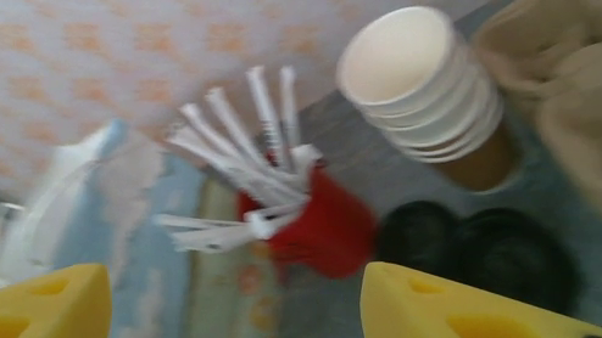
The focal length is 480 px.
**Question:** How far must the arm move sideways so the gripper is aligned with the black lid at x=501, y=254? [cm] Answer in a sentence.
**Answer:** Lining my fingers up with the black lid at x=501, y=254 takes a sideways move of 20.7 cm to the right.

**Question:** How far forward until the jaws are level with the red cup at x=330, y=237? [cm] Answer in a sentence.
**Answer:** In the pointing direction, the distance still to close between the jaws and the red cup at x=330, y=237 is 27.9 cm.

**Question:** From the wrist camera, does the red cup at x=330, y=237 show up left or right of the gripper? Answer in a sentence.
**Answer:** With the gripper as reference, the red cup at x=330, y=237 sits to the right.

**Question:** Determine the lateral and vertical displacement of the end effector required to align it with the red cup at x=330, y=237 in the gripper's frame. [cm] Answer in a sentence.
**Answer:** To line the gripper up with the red cup at x=330, y=237 in its own frame, it should move 9.1 cm to the right and 23.5 cm down.

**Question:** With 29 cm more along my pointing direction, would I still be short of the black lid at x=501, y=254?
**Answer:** No

